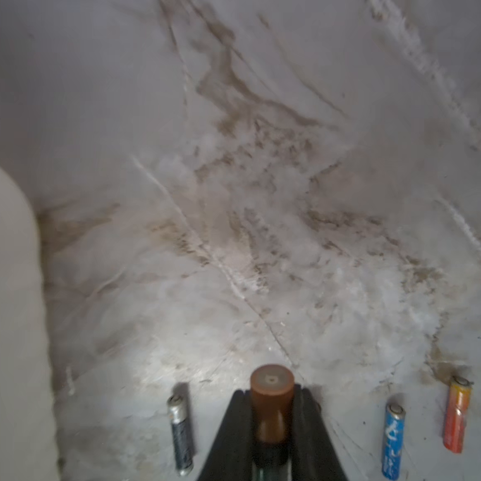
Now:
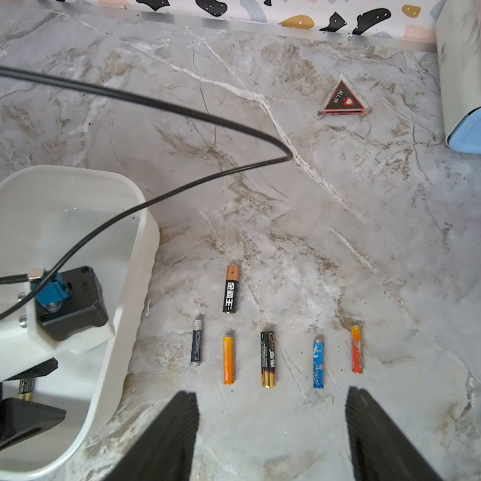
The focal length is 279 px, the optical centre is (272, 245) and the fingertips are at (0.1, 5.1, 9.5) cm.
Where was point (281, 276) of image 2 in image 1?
[331, 302]
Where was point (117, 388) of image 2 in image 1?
out of view
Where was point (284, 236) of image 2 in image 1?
[337, 218]
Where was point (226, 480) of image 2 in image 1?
out of view
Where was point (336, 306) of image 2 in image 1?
[429, 347]
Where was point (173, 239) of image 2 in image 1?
[83, 236]
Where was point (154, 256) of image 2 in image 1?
[44, 286]
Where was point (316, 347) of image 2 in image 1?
[393, 423]
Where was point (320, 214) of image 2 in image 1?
[419, 159]
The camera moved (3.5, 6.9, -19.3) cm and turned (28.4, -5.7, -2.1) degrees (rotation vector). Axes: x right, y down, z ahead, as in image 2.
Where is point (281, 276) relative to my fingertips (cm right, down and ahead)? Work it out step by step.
Same point in image 1: (331, 302)
Lens distortion: small
With the camera's turn undone = (331, 302) rotated by (-28.4, 5.7, 2.1) degrees = (377, 488)
Parallax in y = 488 − 276 = 212 px
Pixels from centre = 488 − 245 = 243 px
Depth = (focal length × move down − pixels from centre × move ahead) ÷ parallax = (279 × 6.9 − 243 × (-19.3)) ÷ 212 = (1925.1 − (-4689.9)) ÷ 212 = 6615 ÷ 212 = 31.2 cm
Right of the camera ≈ 0.9 cm
Down from the camera ≈ 3.2 cm
From the fingertips = (right, down, depth) − fingertips = (0.9, 3.2, 31.2) − (0.1, 5.1, 9.5) = (0.8, -1.9, 21.7) cm
Would the fingertips close on that exact spot? no
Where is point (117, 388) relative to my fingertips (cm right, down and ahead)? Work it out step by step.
Same point in image 1: out of view, so can't triangulate
Estimated depth ≈ 25.1 cm
Right of the camera ≈ -14.0 cm
Down from the camera ≈ 12.0 cm
From the fingertips = (right, down, depth) − fingertips = (-14.0, 12.0, 25.1) − (0.1, 5.1, 9.5) = (-14.1, 6.9, 15.6) cm
Would the fingertips close on that exact spot? no
